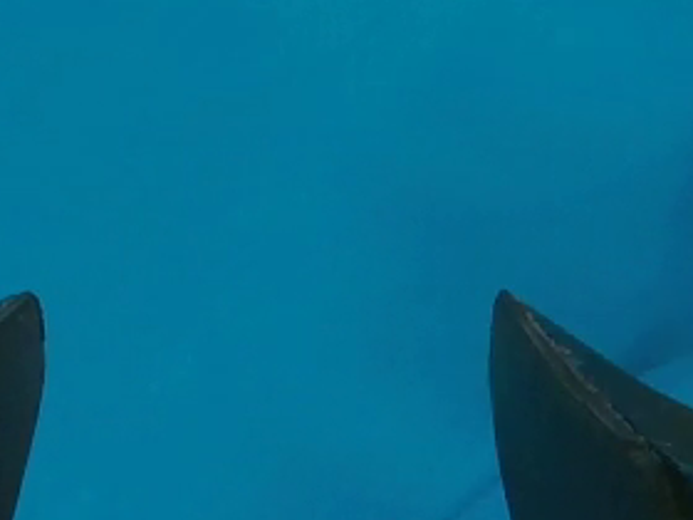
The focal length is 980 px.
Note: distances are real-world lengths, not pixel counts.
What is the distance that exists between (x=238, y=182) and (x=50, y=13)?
0.239 feet

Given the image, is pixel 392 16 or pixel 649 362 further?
pixel 649 362

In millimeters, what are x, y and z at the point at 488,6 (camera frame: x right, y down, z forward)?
(42, -75, 287)

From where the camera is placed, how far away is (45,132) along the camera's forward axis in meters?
0.278

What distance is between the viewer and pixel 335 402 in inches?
11.75

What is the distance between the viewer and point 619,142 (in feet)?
0.973

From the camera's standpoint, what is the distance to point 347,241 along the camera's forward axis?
0.292m

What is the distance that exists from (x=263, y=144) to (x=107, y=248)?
0.055 metres

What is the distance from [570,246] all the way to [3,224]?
16.9cm

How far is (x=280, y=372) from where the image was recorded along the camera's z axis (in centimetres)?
29.5

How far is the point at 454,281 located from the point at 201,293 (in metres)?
0.076

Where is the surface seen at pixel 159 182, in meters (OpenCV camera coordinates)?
(-0.055, -0.023, 0.284)

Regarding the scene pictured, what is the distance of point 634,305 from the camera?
304 mm

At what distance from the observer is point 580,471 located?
0.104m

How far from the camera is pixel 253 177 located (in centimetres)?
28.6

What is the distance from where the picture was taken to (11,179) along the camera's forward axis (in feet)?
0.914

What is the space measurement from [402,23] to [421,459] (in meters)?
0.132

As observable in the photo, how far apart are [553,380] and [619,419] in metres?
0.016

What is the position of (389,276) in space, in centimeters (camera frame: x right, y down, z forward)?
(1.3, 0.4, 29.5)
